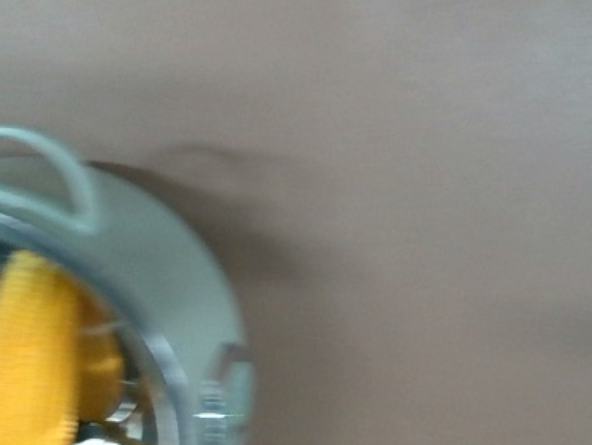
Query: So how far away from us is the point at (x=548, y=108) in this picture (inches)?
Result: 14.7 inches
Query: Would the point at (x=516, y=130) be more than 30 inches from the camera in this shot? Return a boolean.
Result: false
Query: Depth of the point at (x=516, y=92) from the viewer (inches)?
Result: 14.7 inches
